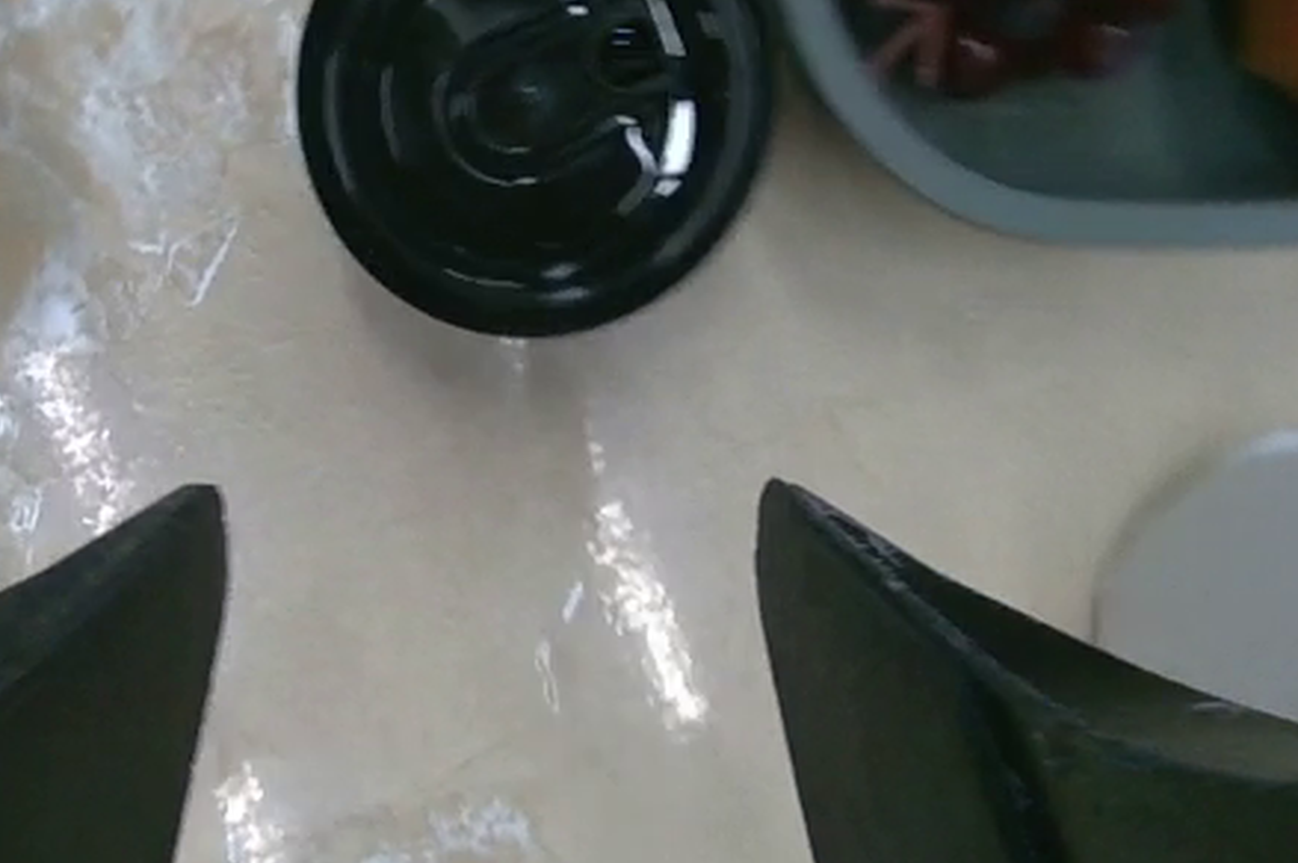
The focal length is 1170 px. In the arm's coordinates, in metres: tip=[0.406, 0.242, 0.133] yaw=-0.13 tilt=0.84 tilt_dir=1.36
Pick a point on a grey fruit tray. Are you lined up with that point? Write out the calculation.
Grey fruit tray: at (1181, 152)
Going straight down, the gripper lands at: (446, 422)
Gap right in the image ≈ 0.173 m
Gap up in the image ≈ 0.064 m
Image right, in the arm's axes = (cos(yaw), sin(yaw)) = (cos(-0.13), sin(-0.13)) = (0.992, -0.130)
Image up, in the arm's axes = (-sin(yaw), cos(yaw)) = (0.130, 0.992)
Move = gap right · image right + gap up · image up = 0.173 · (0.992, -0.130) + 0.064 · (0.130, 0.992) = (0.180, 0.041) m
Target = tip + move = (0.406, 0.242) + (0.180, 0.041) = (0.586, 0.283) m
Length of the move = √(0.180² + 0.041²) = 0.185 m
Lined up (within 0.02 m)? 0.185 ≥ 0.02, so no
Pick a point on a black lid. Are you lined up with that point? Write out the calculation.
Black lid: at (539, 69)
Going straight down, the gripper lands at: (446, 422)
Gap right in the image ≈ 0.018 m
Gap up in the image ≈ 0.074 m
Image right, in the arm's axes = (cos(yaw), sin(yaw)) = (cos(-0.13), sin(-0.13)) = (0.992, -0.130)
Image up, in the arm's axes = (-sin(yaw), cos(yaw)) = (0.130, 0.992)
Move = gap right · image right + gap up · image up = 0.018 · (0.992, -0.130) + 0.074 · (0.130, 0.992) = (0.027, 0.071) m
Target = tip + move = (0.406, 0.242) + (0.027, 0.071) = (0.433, 0.313) m
Length of the move = √(0.027² + 0.071²) = 0.076 m
Lined up (within 0.02 m)? 0.076 ≥ 0.02, so no
